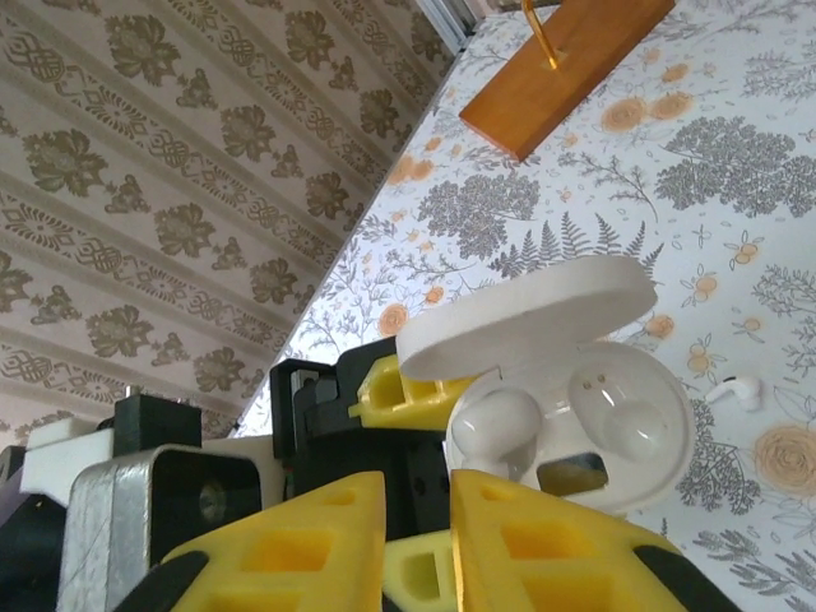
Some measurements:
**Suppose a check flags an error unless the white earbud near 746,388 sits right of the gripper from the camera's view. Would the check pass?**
yes

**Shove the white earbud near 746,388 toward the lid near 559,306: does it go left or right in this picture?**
left

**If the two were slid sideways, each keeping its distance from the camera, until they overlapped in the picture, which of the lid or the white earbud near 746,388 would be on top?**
the lid

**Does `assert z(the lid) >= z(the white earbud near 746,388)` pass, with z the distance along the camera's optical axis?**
no

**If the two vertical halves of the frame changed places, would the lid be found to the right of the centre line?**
no

